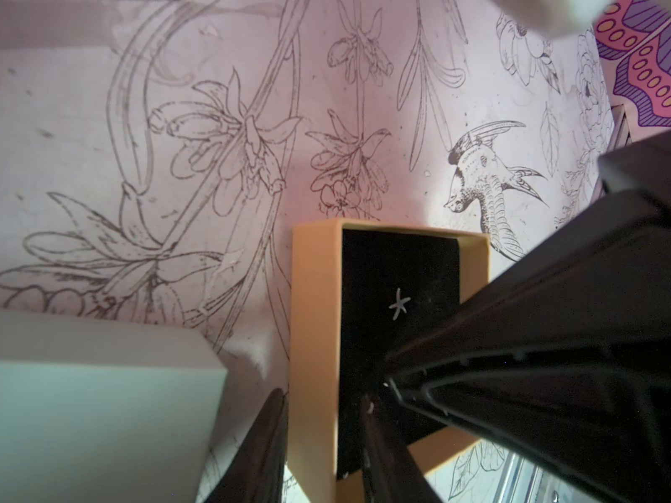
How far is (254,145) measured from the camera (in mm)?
102

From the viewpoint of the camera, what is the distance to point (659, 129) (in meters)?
0.37

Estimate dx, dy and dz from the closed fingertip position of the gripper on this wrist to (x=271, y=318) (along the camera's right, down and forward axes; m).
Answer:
(-0.021, -0.025, 0.010)

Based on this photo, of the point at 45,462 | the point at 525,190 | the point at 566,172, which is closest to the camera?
the point at 45,462

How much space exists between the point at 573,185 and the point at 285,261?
1.051 feet

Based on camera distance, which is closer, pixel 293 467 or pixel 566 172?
pixel 293 467

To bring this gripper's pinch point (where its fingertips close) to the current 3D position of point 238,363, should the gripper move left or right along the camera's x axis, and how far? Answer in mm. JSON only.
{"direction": "left", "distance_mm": 31}

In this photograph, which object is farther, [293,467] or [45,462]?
[293,467]

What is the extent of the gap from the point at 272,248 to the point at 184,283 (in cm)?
3.2

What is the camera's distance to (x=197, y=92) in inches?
3.57

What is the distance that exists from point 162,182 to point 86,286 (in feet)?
0.11

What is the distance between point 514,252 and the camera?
21.9 centimetres

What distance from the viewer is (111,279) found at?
78 mm

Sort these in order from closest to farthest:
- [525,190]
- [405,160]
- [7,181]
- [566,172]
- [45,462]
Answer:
[45,462], [7,181], [405,160], [525,190], [566,172]

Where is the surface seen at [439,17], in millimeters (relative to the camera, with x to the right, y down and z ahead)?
(60, -128, 164)

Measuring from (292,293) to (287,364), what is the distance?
0.03 m

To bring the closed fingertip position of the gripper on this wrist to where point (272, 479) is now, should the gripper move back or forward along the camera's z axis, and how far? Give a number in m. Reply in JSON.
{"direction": "back", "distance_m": 0.022}

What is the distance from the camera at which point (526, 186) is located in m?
0.23

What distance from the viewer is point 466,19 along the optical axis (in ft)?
0.59

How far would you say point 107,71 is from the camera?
77mm

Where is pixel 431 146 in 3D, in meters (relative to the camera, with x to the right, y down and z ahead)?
(0.054, -0.056, 0.160)

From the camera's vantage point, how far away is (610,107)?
1.277 ft

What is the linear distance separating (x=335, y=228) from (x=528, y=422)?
0.249 feet

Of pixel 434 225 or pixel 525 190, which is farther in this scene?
pixel 525 190

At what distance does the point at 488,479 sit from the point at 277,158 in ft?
0.78

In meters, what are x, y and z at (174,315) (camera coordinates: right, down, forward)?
(-0.051, 0.019, 0.088)

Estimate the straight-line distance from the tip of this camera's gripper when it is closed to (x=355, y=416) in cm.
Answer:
1.9
